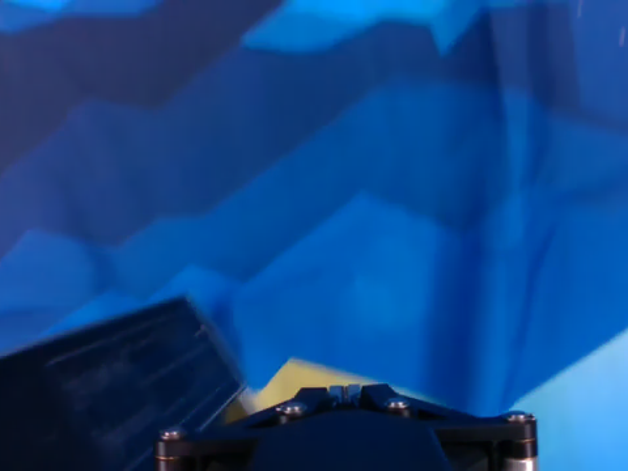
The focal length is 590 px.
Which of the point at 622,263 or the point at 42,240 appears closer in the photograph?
the point at 622,263

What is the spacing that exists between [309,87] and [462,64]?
0.110 metres

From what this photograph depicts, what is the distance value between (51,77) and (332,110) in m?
0.215

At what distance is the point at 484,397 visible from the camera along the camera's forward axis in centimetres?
42.3

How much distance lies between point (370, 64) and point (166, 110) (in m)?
0.155

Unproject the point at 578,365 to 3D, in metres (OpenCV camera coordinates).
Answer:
(0.192, 0.094, 0.418)

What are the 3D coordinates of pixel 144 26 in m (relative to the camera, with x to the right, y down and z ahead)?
(-0.124, -0.154, 0.448)

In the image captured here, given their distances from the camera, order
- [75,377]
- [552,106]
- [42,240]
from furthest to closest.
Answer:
[42,240], [552,106], [75,377]

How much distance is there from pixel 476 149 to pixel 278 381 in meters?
0.227

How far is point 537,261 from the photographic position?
413 millimetres

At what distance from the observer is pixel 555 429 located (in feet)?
1.386

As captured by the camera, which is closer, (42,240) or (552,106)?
(552,106)

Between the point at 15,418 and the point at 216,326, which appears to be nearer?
the point at 15,418

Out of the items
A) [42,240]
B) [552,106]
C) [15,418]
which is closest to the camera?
[15,418]

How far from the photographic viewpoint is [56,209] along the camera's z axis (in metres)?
0.471

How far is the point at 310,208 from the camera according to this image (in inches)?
17.35

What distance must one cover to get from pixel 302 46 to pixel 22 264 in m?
0.275

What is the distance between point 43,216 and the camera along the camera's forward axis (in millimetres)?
473

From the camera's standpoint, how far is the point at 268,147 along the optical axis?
0.442 m

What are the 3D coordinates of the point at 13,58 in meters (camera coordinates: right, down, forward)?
(-0.227, -0.134, 0.466)

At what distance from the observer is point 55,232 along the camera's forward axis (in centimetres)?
47.2

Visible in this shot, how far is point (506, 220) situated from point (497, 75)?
0.329 feet

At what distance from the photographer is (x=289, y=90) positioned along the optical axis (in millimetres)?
436
